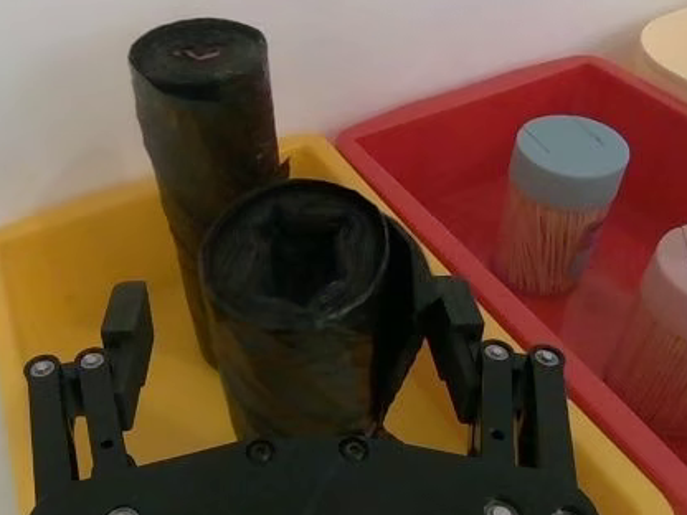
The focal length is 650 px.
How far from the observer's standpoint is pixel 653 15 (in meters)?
0.45

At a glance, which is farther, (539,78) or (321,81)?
(539,78)

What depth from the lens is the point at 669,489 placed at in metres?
0.21

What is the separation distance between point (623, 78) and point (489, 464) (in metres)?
0.34

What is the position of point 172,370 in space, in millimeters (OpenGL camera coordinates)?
(-84, -56, -314)

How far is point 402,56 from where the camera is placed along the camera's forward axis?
0.35 metres

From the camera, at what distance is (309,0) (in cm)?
30.0

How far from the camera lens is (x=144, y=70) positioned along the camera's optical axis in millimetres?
209

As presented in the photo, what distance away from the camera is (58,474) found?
4.74 inches

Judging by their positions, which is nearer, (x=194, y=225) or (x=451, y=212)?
(x=194, y=225)

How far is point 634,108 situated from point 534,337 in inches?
7.97

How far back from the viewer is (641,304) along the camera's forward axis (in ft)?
0.90

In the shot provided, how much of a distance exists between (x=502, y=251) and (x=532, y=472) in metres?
0.26

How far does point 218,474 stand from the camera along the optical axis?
11.0 cm

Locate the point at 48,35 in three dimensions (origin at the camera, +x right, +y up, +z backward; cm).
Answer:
(-11.5, 8.7, -24.1)

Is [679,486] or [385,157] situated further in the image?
[385,157]

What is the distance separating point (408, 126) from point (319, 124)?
0.171 ft
